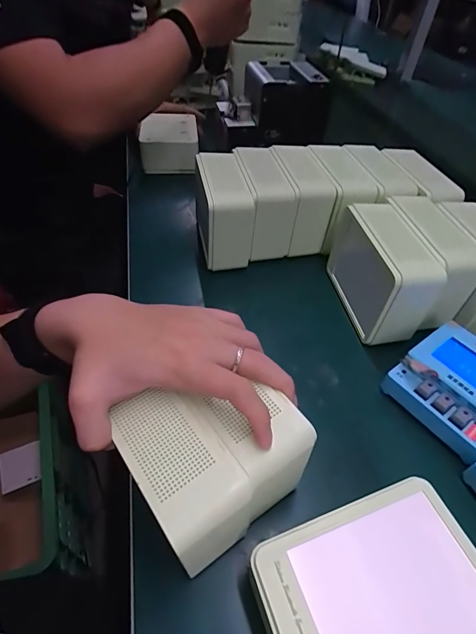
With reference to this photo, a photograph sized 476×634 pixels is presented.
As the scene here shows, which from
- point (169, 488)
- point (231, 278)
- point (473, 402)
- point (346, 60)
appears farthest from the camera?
point (346, 60)

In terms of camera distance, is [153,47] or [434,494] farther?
[153,47]

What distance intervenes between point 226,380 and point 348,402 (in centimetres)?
19.6

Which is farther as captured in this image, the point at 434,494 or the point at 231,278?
the point at 231,278

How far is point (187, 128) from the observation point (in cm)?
67.8

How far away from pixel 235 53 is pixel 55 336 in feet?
2.550

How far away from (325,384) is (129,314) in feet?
0.727

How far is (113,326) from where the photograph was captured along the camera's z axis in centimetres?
24.7

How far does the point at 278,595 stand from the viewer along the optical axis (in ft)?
0.710

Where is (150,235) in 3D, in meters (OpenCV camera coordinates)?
(-0.156, -0.144, 0.651)

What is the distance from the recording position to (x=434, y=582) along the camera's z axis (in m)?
0.241

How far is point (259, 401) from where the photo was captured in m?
0.224

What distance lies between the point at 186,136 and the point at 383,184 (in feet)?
1.210

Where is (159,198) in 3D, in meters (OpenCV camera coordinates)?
(-0.137, -0.206, 0.635)

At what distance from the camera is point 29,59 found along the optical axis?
1.458 ft

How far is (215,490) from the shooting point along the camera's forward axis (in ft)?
0.683

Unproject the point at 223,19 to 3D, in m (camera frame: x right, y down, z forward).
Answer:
(-0.022, -0.458, 0.563)

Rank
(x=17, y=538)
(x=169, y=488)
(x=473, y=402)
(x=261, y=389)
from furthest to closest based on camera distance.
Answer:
(x=17, y=538) > (x=473, y=402) > (x=261, y=389) > (x=169, y=488)

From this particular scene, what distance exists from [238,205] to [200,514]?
335mm

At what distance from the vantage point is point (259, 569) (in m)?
0.225

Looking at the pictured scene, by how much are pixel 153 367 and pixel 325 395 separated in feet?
0.688

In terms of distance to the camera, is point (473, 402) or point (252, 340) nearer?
point (252, 340)

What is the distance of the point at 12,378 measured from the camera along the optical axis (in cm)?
29.4
